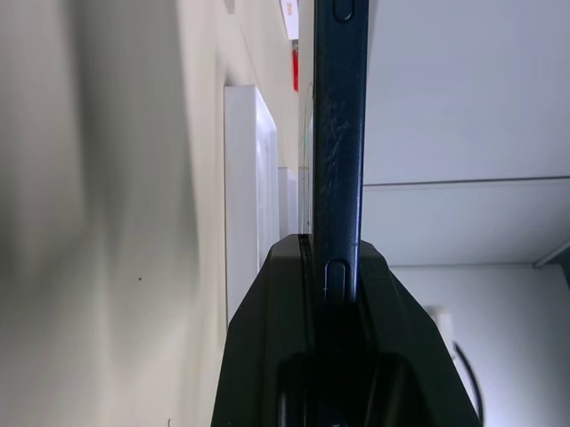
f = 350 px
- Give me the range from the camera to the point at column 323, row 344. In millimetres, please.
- 66mm
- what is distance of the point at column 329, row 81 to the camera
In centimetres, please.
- 6.4cm
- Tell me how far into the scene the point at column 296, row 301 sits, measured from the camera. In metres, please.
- 0.066m
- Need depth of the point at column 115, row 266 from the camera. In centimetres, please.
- 10.2cm
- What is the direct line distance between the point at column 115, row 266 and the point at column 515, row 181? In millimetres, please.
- 1085mm
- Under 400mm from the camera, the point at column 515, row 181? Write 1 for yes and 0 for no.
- 0
